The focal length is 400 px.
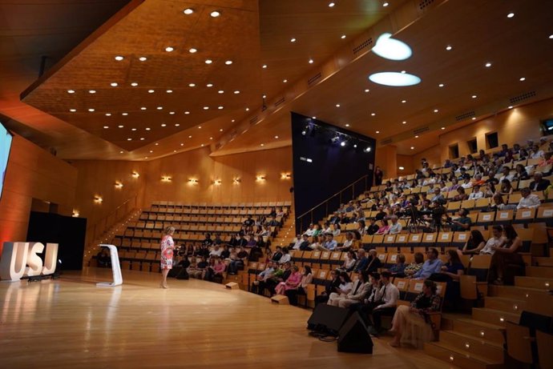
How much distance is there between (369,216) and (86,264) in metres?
10.8

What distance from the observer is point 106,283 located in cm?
826

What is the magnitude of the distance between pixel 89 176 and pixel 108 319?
14.3 metres

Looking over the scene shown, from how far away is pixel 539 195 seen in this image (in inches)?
284

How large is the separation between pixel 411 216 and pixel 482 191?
2086mm

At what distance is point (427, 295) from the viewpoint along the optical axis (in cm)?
476

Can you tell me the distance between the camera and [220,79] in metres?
7.25

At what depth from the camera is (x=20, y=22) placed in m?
6.48

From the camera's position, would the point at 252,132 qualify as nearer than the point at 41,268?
No

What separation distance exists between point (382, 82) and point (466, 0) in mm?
3690

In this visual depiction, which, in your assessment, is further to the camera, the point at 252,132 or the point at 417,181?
the point at 252,132

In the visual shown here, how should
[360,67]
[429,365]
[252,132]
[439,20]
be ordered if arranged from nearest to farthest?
[429,365]
[439,20]
[360,67]
[252,132]

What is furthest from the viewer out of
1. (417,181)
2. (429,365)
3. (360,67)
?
(417,181)

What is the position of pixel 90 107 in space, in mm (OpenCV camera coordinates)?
(-3818, -1583, 8328)

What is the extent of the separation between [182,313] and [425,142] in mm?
15902

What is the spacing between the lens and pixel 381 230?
9062mm

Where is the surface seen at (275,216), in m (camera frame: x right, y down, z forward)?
(-0.04, 1.17, 14.77)

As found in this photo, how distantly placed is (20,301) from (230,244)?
8140 millimetres

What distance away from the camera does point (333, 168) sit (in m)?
15.4

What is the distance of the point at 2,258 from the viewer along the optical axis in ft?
27.3

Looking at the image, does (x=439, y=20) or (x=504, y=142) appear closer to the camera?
(x=439, y=20)

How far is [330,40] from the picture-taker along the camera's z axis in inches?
381

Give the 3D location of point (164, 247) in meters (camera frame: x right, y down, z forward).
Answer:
(-2.30, 1.31, 8.34)
